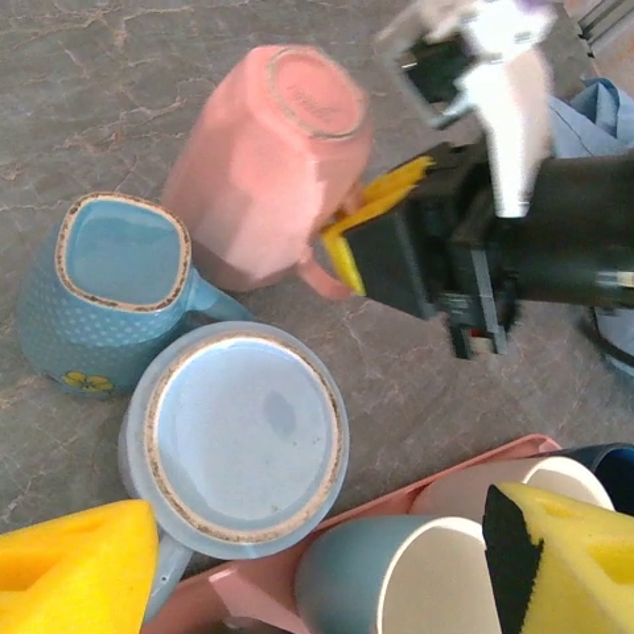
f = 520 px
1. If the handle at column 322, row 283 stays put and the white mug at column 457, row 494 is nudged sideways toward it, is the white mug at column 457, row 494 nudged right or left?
left
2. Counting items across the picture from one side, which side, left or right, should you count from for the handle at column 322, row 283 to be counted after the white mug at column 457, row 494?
right
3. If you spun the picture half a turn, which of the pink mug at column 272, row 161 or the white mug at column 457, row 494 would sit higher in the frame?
the white mug
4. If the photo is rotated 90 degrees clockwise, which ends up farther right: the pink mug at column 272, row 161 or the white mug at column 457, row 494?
the pink mug
